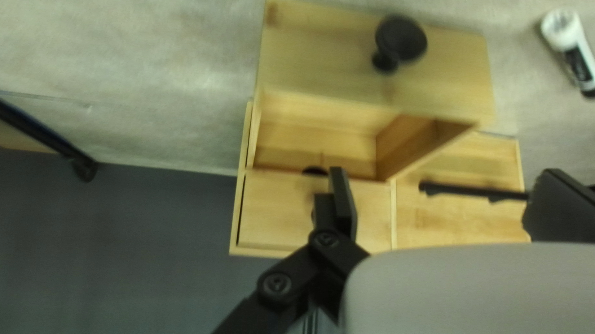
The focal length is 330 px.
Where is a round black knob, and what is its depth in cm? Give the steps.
Position in the image: (401, 41)
Edge pixels: (382, 20), (406, 61)
Size in the image = √((406 − 382)² + (61 − 20)²) = 48 px
True size ≈ 2.7 cm
Distance = focal length × true size / size in the image = 330 × 2.7 / 48 = 18.6 cm
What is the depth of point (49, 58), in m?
0.307
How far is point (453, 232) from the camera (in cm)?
35.8
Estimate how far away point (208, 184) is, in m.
0.725
